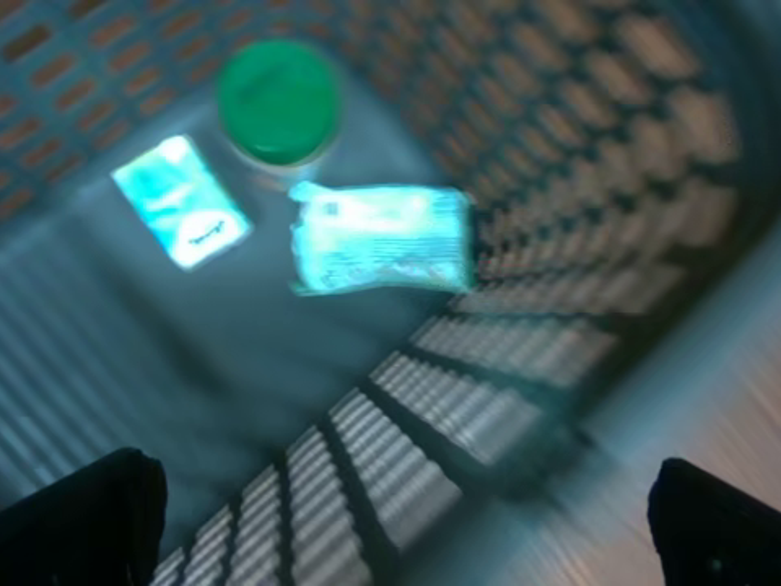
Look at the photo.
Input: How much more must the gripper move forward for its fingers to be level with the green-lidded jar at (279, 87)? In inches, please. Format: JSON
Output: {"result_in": 9.9}
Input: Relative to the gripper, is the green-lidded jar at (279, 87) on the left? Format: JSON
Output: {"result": true}
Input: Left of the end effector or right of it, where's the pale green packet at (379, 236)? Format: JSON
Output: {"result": "left"}
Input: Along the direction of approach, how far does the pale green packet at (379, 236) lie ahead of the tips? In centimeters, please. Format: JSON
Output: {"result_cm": 26.9}
